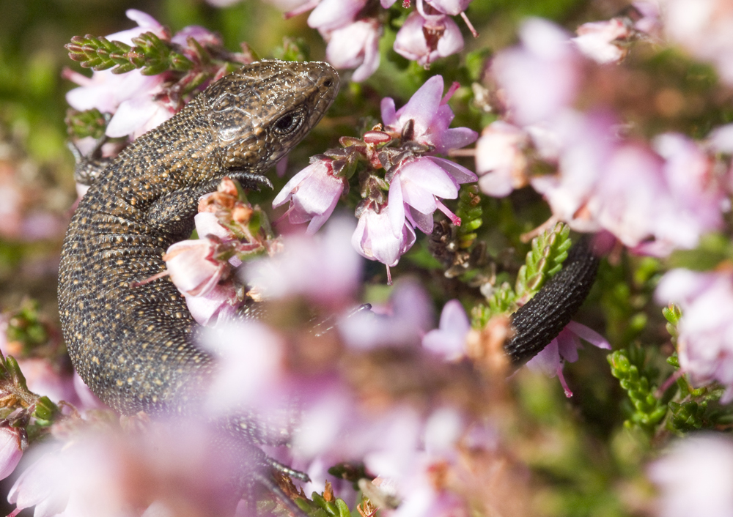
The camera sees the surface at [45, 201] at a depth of 13 cm.
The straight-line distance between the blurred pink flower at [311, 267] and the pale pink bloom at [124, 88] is 4 cm.
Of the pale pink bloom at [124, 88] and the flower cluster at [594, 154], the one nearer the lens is the flower cluster.
